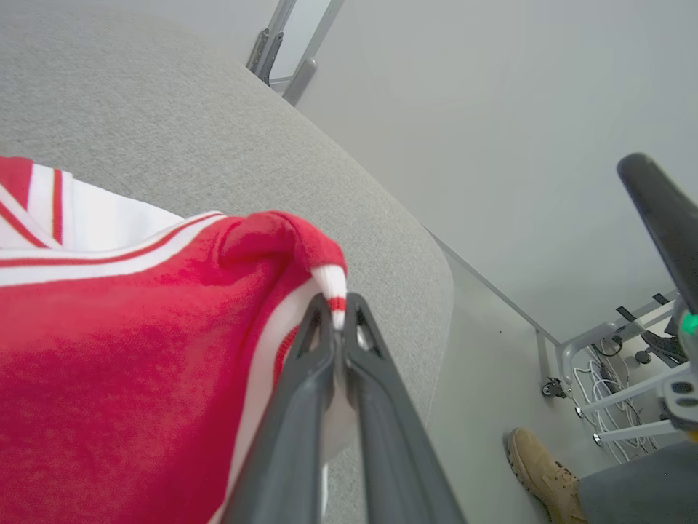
The estimated depth of pixel (558, 418) from the camera is 96.6 centimetres.
Of pixel (424, 294) and pixel (182, 133), the camera is farther from pixel (424, 294).
Of the two, pixel (243, 46) and pixel (570, 463), the farther is pixel (243, 46).
Along the camera's viewing axis, pixel (262, 122) is 38.5 centimetres out.
Between pixel (182, 133) and pixel (262, 122), the distance is 12.0 centimetres.
The 3D distance between pixel (424, 294) and pixel (558, 418) comes to 87.8 centimetres.
